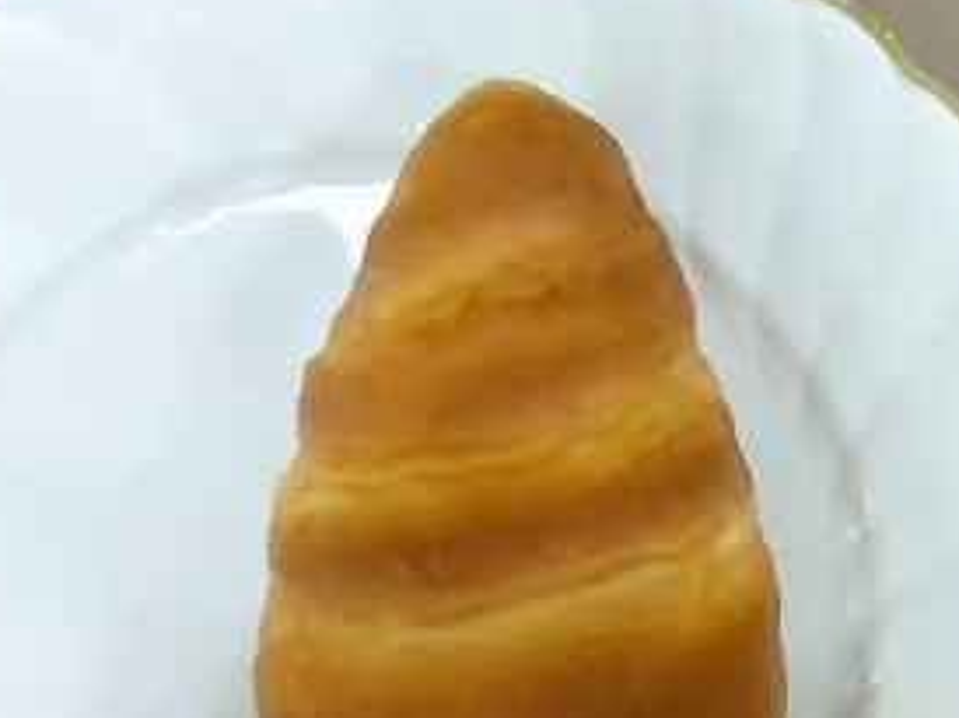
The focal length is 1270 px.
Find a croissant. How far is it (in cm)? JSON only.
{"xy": [523, 649], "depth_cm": 14.3}
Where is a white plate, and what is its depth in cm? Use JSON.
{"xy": [40, 285], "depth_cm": 16.7}
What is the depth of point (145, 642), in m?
0.18
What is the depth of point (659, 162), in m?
0.17
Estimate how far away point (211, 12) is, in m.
0.16
